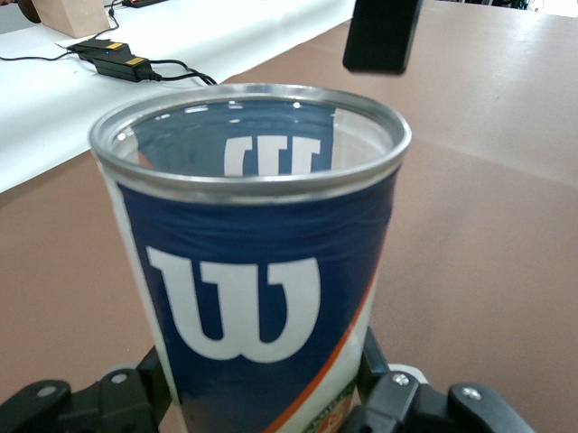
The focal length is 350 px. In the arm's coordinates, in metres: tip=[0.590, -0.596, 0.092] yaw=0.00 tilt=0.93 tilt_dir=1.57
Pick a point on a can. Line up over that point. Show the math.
Can: at (254, 271)
Going straight down, the gripper lands at: (278, 418)
Error right in the picture ≈ 0.003 m
Error up in the picture ≈ -0.026 m, after correcting for the viewing angle (in raw pixels, the point is above the landing spot)
Picture right, in the arm's axes = (cos(yaw), sin(yaw)) = (cos(0.00), sin(0.00)) = (1.000, 0.000)
Picture up, in the arm's axes = (-sin(yaw), cos(yaw)) = (0.000, 1.000)
Move = error right · picture right + error up · picture up = 0.003 · (1.000, 0.000) + (-0.026) · (0.000, 1.000) = (0.003, -0.026) m
New position = tip + move = (0.590, -0.596) + (0.003, -0.026) = (0.593, -0.622) m
Distance to move = √(0.003² + (-0.026)²) = 0.026 m
Lined up before moving (within 0.02 m)? 0.026 ≥ 0.02, so no
